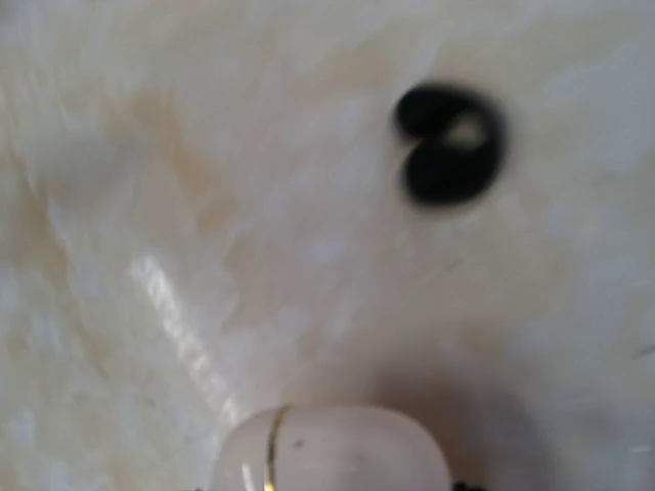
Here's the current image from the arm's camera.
the depth at the surface at (194, 89)?
A. 26 cm
B. 14 cm
B
When you look at this photo, can you tell me which of the two, the surface at (33, 241) or the surface at (362, 338), is positioned farther away from the camera that took it?
A. the surface at (33, 241)
B. the surface at (362, 338)
A
How far is the surface at (399, 333) from where the picture was taken?
A. 24 cm
B. 11 cm
C. 52 cm
B
Need depth of the surface at (541, 285) from the camera.
A. 10 cm
B. 17 cm
A
